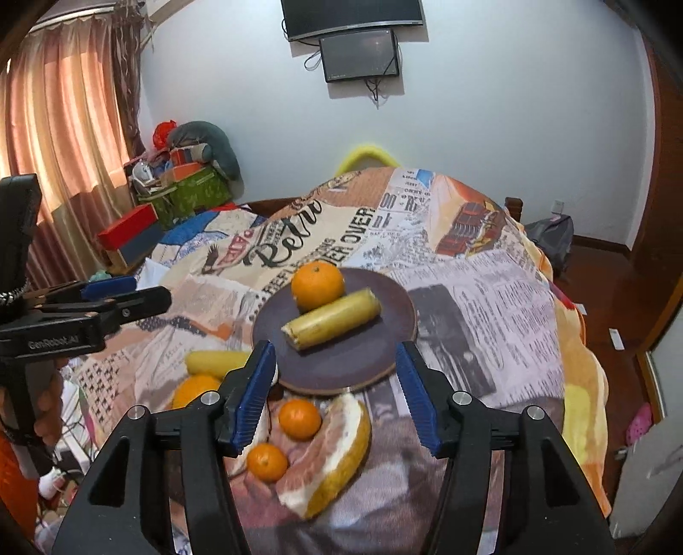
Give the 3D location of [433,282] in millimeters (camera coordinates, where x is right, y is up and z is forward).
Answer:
(138, 1, 348)

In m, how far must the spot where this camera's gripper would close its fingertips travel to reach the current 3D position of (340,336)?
0.17

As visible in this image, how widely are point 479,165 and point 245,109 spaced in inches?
57.86

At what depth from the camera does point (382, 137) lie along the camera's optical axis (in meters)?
1.31

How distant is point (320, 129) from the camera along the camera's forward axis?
1360 millimetres

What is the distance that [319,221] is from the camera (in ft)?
1.93

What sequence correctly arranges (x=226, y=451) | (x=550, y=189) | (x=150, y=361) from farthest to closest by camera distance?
(x=550, y=189)
(x=150, y=361)
(x=226, y=451)

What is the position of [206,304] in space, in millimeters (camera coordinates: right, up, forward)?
(-194, -32, 369)

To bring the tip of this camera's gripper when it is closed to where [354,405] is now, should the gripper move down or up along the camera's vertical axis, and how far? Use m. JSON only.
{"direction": "down", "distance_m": 0.068}

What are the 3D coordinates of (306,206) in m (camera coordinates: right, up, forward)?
(-0.064, 0.179, 0.600)

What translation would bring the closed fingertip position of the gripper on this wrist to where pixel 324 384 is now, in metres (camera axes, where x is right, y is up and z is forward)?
(-0.011, -0.063, 0.118)

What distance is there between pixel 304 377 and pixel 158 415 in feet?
0.67

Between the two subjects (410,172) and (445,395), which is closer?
(445,395)

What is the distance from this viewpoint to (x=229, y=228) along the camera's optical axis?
39.48 inches

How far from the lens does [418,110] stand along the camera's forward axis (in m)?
1.15

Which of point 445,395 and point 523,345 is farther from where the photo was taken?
point 523,345

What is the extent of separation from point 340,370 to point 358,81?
1.47 meters

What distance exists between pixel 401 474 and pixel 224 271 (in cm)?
39.7

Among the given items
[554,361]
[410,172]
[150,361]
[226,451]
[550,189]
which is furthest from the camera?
[550,189]

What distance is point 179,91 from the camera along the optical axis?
1298 millimetres

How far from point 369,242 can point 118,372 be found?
491 mm

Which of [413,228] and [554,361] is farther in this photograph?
[413,228]

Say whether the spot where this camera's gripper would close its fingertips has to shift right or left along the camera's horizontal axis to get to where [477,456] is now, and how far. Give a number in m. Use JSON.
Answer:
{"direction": "right", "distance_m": 0.036}

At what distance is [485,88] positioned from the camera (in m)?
0.94

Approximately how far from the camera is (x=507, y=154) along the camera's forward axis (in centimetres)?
113.8

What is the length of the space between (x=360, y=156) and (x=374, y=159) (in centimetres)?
7.9

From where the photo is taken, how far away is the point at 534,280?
32.9cm
